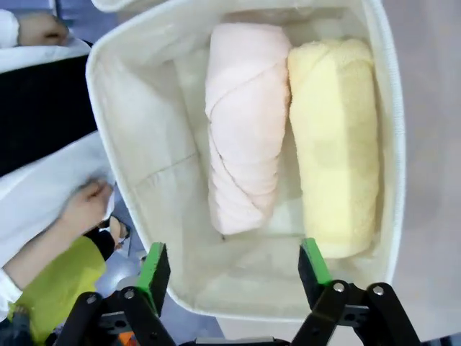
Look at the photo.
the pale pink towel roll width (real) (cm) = 7.0
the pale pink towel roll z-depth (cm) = 22.8
